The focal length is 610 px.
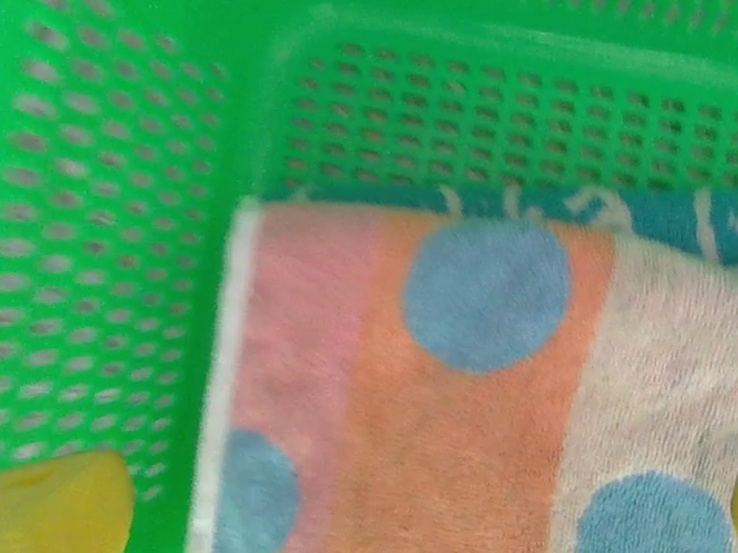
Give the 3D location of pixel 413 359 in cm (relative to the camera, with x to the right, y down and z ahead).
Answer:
(1.2, 2.2, 16.0)

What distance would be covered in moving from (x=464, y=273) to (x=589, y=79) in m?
0.079

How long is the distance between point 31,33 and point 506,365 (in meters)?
0.130

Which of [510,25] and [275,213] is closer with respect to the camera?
[275,213]

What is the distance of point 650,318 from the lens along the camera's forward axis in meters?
0.157

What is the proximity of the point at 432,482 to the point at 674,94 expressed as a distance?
13.8 cm

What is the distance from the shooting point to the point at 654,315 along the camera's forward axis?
0.157m

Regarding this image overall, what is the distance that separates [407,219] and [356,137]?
0.155 ft

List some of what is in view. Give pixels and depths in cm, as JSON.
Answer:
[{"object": "dotted towel", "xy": [492, 398], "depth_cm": 16.1}]

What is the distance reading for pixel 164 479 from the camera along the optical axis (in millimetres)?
187

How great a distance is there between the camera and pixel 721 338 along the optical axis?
0.154m

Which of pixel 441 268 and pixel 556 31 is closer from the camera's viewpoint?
pixel 441 268

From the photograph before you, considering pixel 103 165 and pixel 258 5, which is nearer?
pixel 103 165

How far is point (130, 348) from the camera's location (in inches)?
6.42

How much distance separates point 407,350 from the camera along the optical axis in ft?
0.523

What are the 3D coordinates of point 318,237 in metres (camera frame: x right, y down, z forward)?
(-0.013, -0.010, 0.155)

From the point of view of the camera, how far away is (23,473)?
0.088 metres

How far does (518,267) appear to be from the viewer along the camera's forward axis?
0.158 meters
